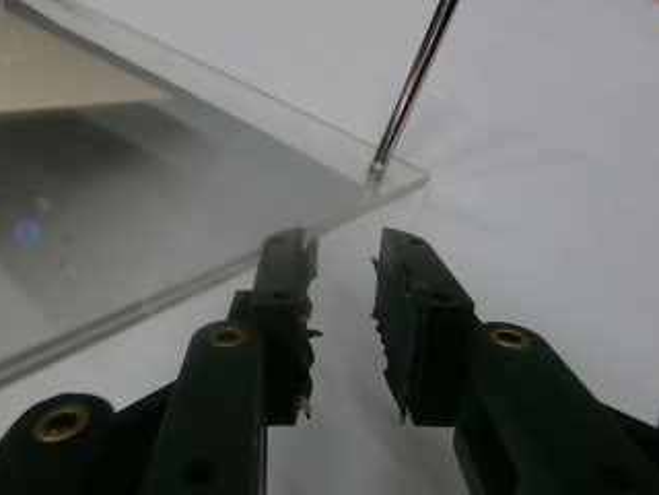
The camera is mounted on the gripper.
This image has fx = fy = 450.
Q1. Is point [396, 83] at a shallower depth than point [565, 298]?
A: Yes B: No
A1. B

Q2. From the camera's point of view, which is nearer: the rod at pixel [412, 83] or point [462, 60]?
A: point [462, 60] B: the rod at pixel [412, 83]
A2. B

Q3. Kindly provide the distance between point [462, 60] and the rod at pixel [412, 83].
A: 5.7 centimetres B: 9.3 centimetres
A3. B

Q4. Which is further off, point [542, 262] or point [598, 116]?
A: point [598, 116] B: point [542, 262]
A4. A

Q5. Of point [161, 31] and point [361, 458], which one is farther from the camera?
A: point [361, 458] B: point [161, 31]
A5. B

